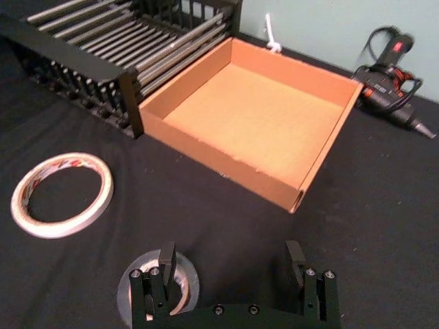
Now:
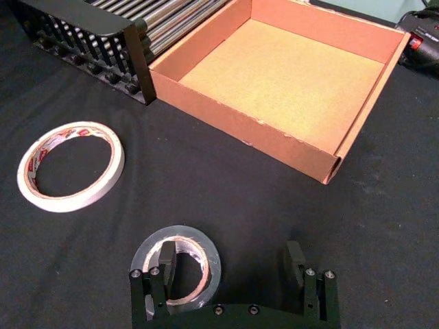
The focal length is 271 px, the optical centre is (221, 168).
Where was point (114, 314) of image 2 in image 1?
out of view
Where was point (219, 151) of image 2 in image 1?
[199, 182]
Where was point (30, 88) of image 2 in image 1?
[25, 120]
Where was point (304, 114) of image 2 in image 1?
[275, 150]
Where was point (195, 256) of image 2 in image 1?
[176, 278]
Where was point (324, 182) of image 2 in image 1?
[291, 211]
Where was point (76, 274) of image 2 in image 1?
[65, 296]
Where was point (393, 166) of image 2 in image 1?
[350, 197]
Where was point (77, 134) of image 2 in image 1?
[70, 165]
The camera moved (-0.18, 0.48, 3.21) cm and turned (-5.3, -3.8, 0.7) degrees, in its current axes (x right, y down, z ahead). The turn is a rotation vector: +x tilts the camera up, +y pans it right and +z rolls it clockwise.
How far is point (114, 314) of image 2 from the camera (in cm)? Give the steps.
Match in image 1: out of view, so can't triangulate
Depth ≈ 18.2 cm
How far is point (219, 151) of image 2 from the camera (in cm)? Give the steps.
Match in image 1: (199, 182)
Lens distortion: small
Corrected for the turn = (199, 182) rotated by (5.3, 3.8, -0.7) degrees = (217, 157)
Shift in y = 157 − 151 = 6 px, too small to triangulate
Depth ≈ 25.5 cm
